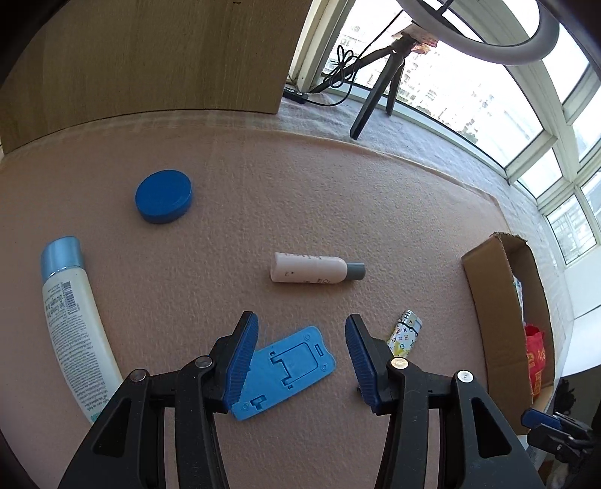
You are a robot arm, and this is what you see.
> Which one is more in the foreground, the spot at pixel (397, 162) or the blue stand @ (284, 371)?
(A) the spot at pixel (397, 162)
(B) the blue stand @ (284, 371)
B
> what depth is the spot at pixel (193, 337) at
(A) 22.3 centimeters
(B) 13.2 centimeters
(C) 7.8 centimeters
B
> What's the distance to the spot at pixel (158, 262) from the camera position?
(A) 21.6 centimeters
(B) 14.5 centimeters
B
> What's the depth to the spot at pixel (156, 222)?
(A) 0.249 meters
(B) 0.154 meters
B
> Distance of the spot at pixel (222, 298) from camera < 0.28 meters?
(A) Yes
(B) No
A
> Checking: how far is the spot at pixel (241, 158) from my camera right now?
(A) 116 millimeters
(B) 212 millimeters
B
